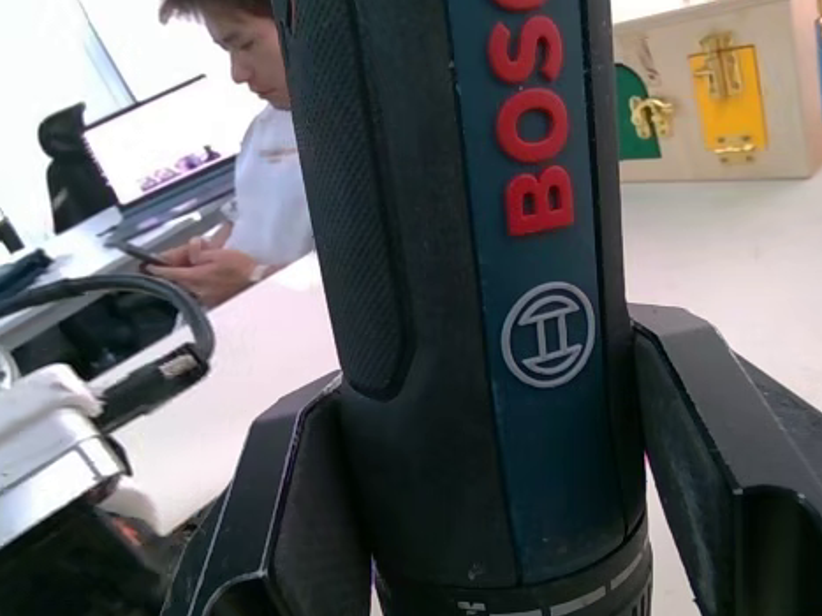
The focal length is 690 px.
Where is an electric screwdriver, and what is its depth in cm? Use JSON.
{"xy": [467, 212], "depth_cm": 6.5}
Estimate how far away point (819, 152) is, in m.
0.480
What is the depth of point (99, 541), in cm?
16.8
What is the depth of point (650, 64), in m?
0.506
